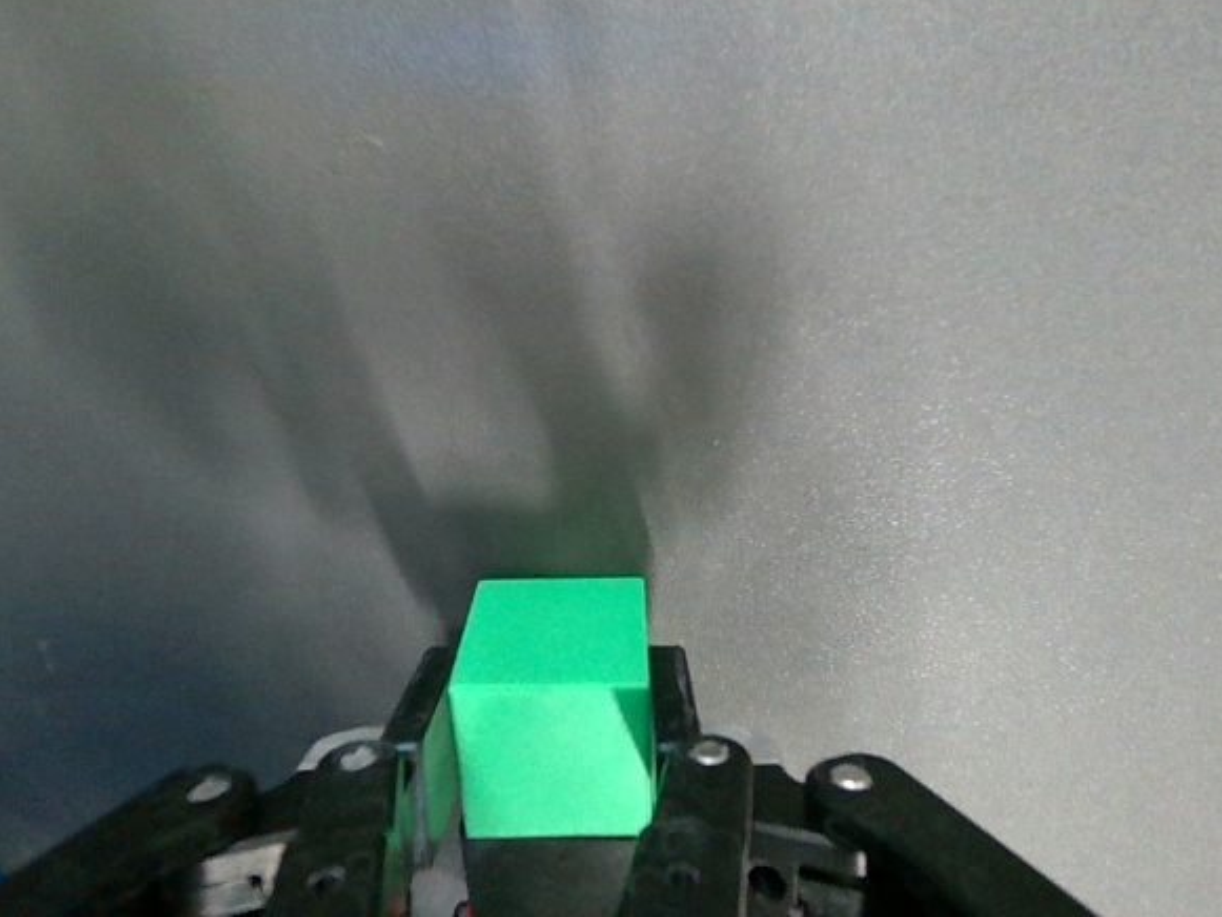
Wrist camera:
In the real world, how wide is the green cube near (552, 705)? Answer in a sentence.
Width-wise, the green cube near (552, 705) comes in at 3.4 centimeters.
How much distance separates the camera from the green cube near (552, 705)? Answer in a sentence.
In this image, the depth of the green cube near (552, 705) is roughly 14.0 centimeters.
